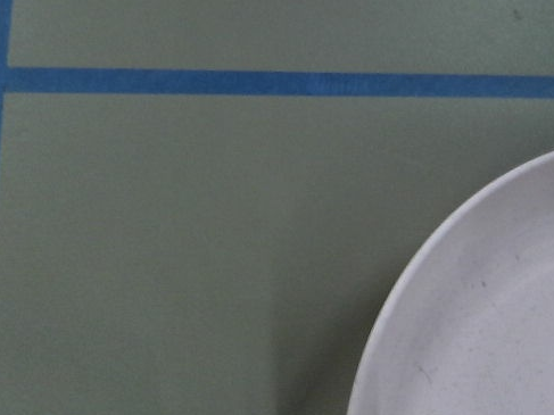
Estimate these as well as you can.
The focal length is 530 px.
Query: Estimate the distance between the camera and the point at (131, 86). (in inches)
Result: About 7.8 inches
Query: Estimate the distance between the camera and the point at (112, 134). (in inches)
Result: About 7.7 inches
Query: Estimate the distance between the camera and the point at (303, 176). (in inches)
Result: About 7.7 inches
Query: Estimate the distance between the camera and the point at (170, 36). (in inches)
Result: About 8.0 inches
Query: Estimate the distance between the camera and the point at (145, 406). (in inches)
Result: About 7.1 inches
